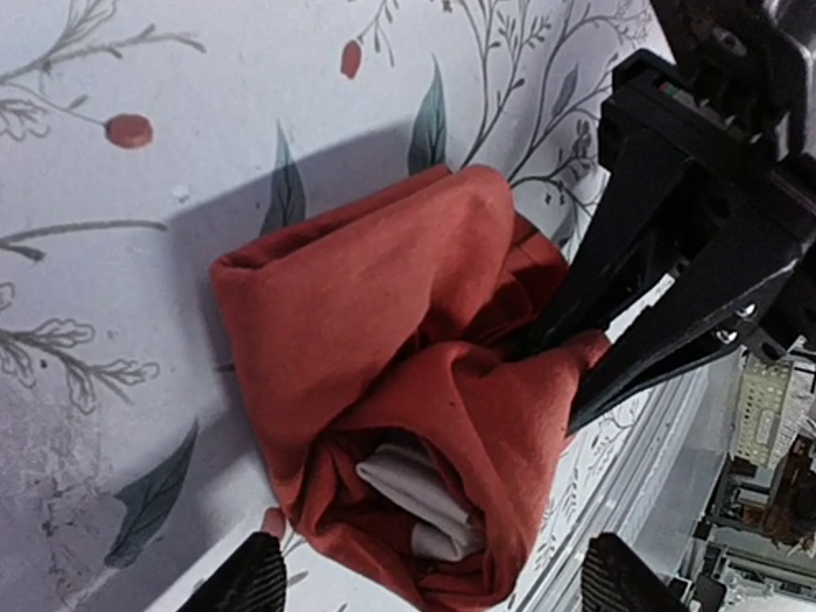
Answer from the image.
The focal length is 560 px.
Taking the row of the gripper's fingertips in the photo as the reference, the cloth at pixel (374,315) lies above it.
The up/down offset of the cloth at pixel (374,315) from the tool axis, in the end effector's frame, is 3.7 centimeters up.
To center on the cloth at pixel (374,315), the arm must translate left.
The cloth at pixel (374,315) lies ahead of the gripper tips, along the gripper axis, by 2.7 centimeters.
